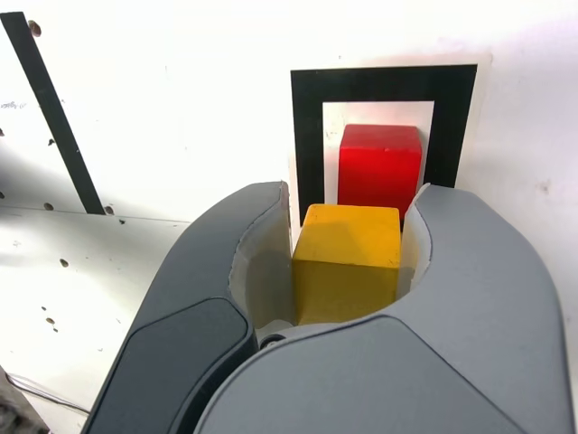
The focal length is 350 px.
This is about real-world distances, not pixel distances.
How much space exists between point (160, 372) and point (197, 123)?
19.5cm

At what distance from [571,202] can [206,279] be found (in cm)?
21.9

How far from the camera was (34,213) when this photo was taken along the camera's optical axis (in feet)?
1.052

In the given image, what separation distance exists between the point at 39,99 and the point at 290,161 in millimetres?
190

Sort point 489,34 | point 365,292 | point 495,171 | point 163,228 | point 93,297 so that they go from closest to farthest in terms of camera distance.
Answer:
point 365,292 < point 489,34 < point 495,171 < point 163,228 < point 93,297

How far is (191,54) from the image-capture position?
209 mm

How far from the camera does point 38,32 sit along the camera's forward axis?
22.6 cm

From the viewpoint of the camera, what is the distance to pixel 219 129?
9.09 inches

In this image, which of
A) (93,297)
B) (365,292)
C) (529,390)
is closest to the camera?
(529,390)

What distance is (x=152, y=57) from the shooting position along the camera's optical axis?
0.709ft

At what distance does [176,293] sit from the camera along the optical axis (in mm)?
78

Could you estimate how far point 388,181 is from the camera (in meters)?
0.178

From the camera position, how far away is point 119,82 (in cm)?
23.0

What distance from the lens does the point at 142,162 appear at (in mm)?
260

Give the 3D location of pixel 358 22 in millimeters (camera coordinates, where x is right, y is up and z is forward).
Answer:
(37, 100, 180)

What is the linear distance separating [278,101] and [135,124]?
10.6cm

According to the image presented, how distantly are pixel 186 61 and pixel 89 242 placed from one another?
0.202 m

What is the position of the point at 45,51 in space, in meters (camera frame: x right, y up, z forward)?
(-0.160, 0.110, 0.232)

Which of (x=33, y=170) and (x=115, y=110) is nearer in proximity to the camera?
(x=115, y=110)

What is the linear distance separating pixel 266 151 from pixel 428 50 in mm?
109

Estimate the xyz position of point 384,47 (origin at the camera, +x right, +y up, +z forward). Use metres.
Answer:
(0.051, 0.089, 0.183)

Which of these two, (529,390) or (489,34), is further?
(489,34)

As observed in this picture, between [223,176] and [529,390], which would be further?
[223,176]
